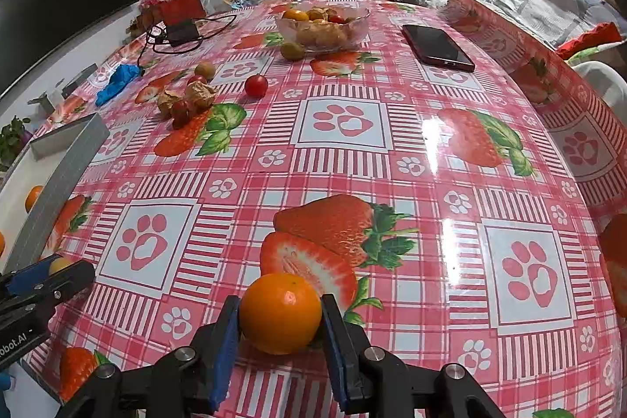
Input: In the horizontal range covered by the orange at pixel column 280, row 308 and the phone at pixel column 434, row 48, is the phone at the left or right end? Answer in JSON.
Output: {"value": "right"}
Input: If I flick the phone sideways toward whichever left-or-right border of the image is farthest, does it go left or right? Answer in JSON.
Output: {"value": "left"}
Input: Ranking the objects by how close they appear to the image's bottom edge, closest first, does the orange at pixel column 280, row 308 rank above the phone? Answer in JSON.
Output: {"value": "yes"}
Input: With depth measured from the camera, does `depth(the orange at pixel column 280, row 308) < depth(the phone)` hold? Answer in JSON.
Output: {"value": "yes"}
